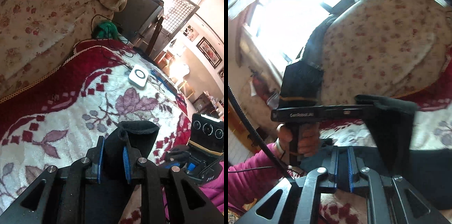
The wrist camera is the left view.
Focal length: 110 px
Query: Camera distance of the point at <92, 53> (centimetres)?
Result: approx. 35.1cm
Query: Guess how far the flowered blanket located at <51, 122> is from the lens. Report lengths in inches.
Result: approx. 9.0in
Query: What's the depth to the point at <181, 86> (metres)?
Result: approx. 3.956m
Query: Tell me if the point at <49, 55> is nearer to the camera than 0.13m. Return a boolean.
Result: false
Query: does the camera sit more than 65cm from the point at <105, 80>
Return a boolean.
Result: false
